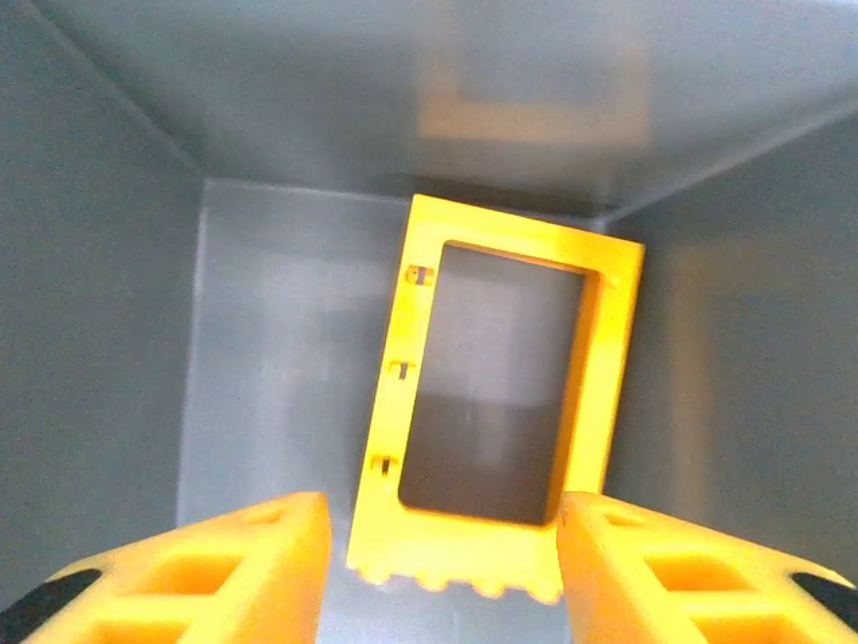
Operator: How far should the end effector advance along its axis to be level with the grey bin at <270, 349>?
Robot: Close to 2.8 inches.
Operator: What lateral offset separates the grey bin at <270, 349> from the gripper's fingertips?
Robot: Just about 2.1 inches to the left.
